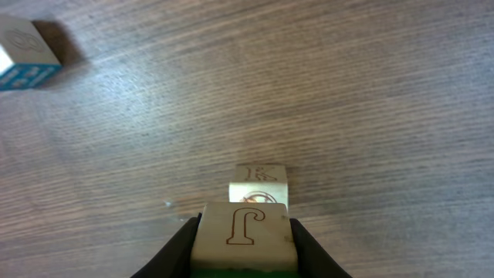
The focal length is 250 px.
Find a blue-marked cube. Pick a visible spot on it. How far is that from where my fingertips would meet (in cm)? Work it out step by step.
Where the fingertips would meet: at (244, 230), depth ≈ 9.5 cm
Blue-marked cube: at (29, 64), depth ≈ 13.4 cm
Ahead = object depth − fingertip depth = 13.4 − 9.5 = 3.9 cm
Right of the fingertips ≈ -11.6 cm
Down from the fingertips ≈ -7.5 cm
Total distance = √(ahead² + right² + down²) = √(3.9² + (-11.6)² + (-7.5)²) = 14.4 cm
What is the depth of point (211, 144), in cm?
16.0
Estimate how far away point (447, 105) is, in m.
0.14
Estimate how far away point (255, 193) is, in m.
0.13
